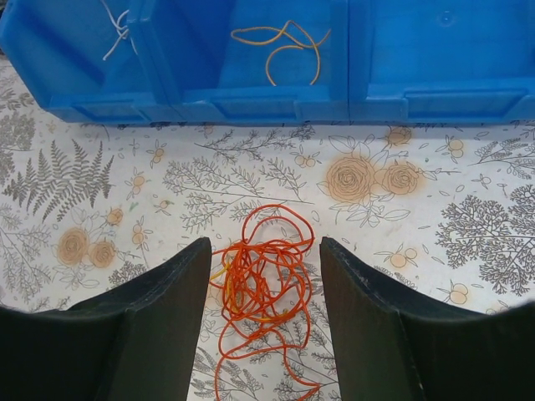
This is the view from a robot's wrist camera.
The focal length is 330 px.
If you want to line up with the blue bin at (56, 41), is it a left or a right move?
In this image, the blue bin at (56, 41) sits on the gripper's left.

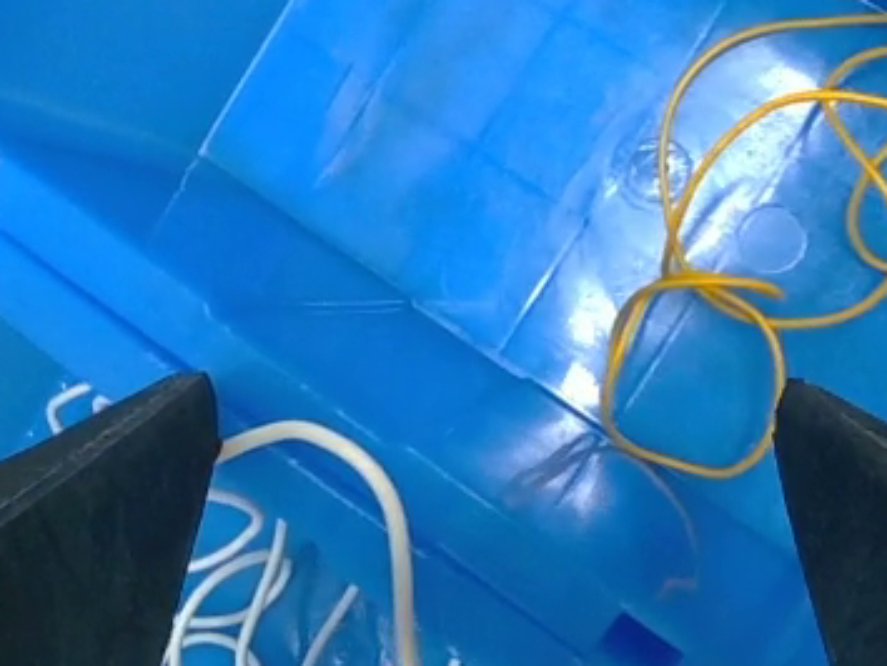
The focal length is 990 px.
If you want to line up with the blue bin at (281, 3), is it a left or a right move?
In this image, the blue bin at (281, 3) sits on the gripper's left.

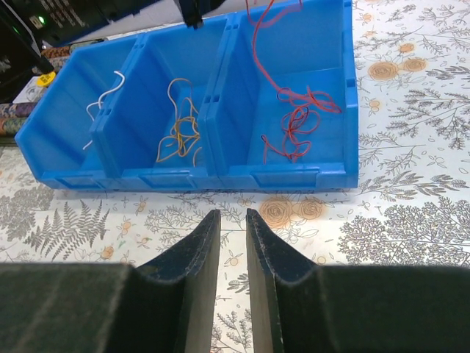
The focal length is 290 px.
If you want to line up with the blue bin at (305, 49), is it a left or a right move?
In this image, the blue bin at (305, 49) sits on the gripper's right.

